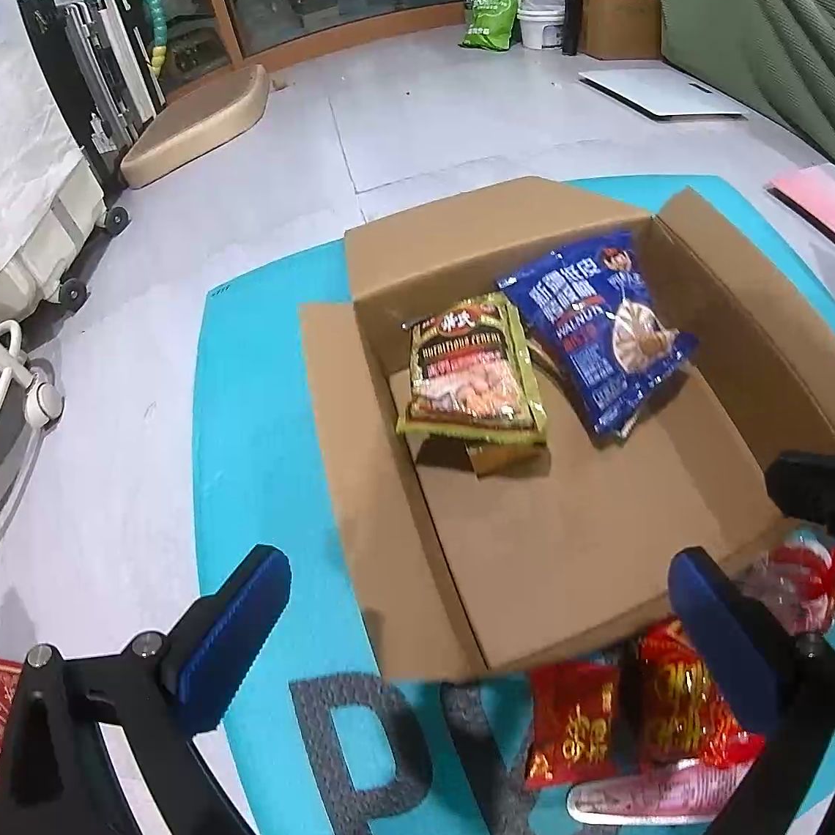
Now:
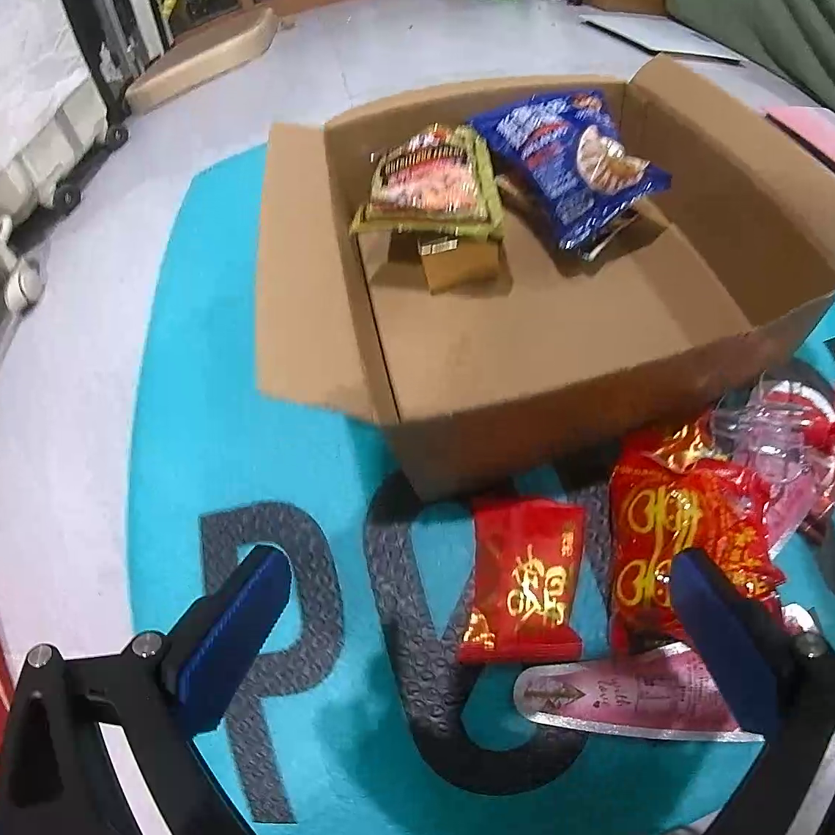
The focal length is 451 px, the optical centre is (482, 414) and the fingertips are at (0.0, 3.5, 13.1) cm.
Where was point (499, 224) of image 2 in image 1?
[543, 429]
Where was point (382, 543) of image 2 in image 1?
[458, 706]
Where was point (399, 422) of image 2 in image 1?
[487, 670]
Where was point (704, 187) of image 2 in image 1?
[729, 349]
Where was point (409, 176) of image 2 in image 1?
[449, 368]
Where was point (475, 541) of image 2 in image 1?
[533, 699]
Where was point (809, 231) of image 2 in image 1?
[824, 409]
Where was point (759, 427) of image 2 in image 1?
[767, 583]
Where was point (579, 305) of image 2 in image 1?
[617, 486]
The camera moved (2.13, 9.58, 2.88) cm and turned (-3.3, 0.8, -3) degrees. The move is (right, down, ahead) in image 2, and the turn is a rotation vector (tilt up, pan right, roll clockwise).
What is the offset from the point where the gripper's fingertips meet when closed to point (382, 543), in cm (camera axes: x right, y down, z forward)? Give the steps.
Same point in image 1: (458, 706)
Lens distortion: too large to triangulate
Depth ≈ 20.6 cm
Right of the camera ≈ -4.8 cm
Down from the camera ≈ 6.2 cm
Offset = (right, down, depth) - fingertips = (-4.8, 6.2, 20.6) - (0.0, 3.5, 13.1) = (-4.8, 2.7, 7.5) cm
Between the fingers? no
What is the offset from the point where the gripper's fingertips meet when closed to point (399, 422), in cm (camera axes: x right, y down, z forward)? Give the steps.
Same point in image 1: (487, 670)
Lens distortion: too large to triangulate
Depth ≈ 13.8 cm
Right of the camera = (x - centre x) · depth / focal length = (399 - 482) · 13.8 / 451 = -2.5 cm
Down from the camera = (y - centre y) · depth / focal length = (422 - 414) · 13.8 / 451 = 0.2 cm
Offset = (right, down, depth) - fingertips = (-2.5, 0.2, 13.8) - (0.0, 3.5, 13.1) = (-2.5, -3.3, 0.7) cm
Between the fingers? no
